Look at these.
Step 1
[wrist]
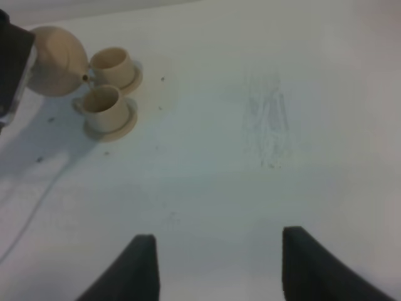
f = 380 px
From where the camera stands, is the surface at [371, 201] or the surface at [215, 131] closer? the surface at [371, 201]
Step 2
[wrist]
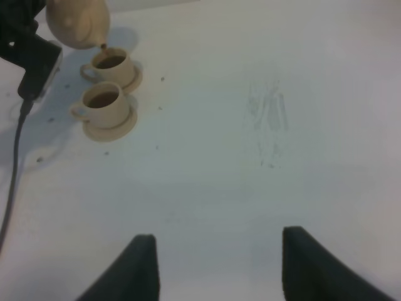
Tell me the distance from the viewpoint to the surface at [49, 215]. 45.5 cm
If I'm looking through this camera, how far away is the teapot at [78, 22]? 48.6 cm
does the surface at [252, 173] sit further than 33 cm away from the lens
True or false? true
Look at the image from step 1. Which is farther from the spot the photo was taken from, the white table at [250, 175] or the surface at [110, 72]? the surface at [110, 72]
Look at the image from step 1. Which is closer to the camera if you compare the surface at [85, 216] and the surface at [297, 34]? the surface at [85, 216]
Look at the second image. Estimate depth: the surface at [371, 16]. 61.7 cm
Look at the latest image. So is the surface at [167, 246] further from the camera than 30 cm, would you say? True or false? true
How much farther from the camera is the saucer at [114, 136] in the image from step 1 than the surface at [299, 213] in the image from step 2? 11.3 cm
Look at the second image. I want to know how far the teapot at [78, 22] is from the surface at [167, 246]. 30.2 cm
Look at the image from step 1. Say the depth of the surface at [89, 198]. 46.2 cm
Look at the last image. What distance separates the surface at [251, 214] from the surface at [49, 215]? 24.0 cm
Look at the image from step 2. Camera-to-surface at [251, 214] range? 41.7 cm
